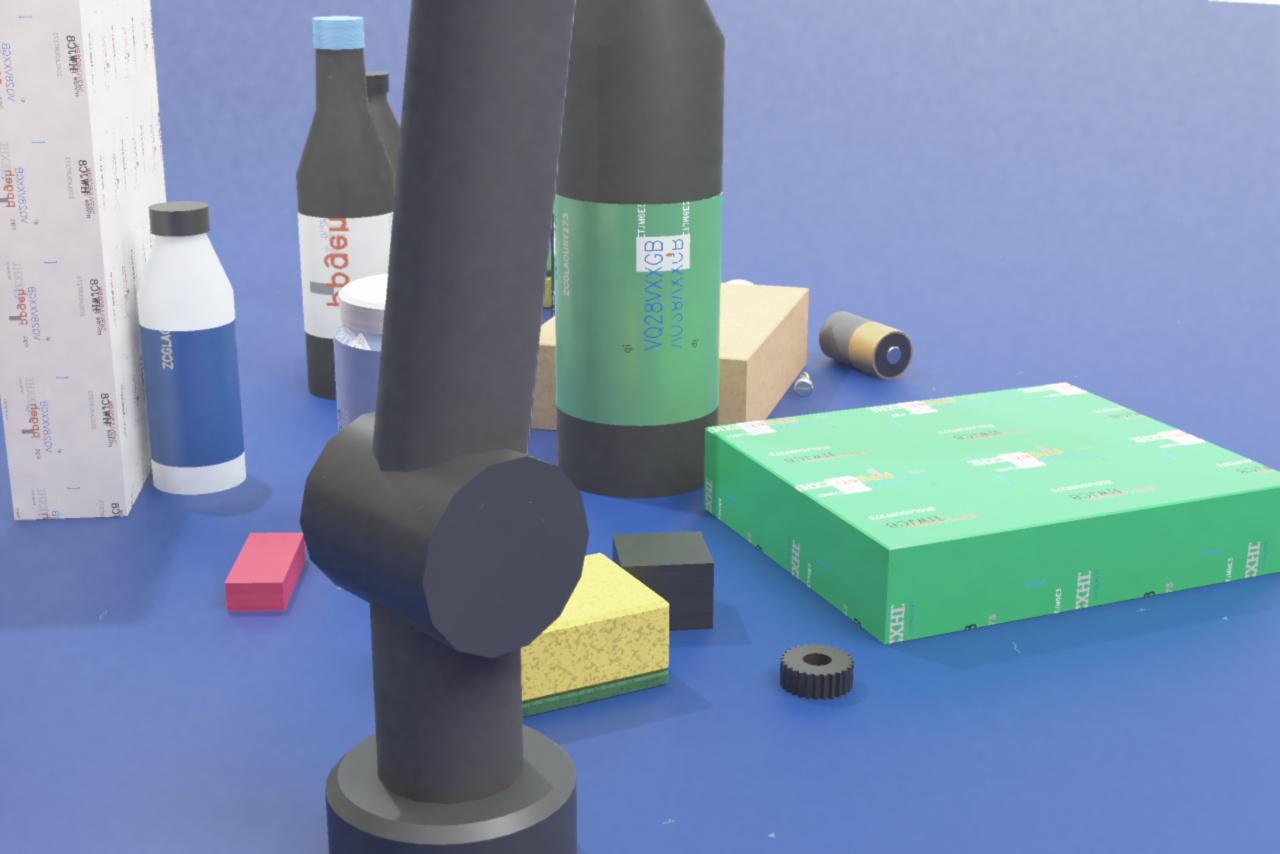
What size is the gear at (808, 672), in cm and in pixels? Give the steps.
True size ≈ 2.9 cm
Edges: (780, 672), (853, 672)
Apparent size = 853 − 780 = 73 px
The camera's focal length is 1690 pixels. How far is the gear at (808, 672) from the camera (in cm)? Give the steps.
Distance from the camera = focal length × true size / apparent size = 1690 × 2.9 / 73 = 67.1 cm
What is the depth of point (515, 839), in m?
0.51
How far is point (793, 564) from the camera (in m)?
0.78
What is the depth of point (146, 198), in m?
0.94
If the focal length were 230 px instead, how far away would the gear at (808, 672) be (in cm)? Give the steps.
Distance from the camera = focal length × true size / apparent size = 230 × 2.9 / 73 = 9.1 cm
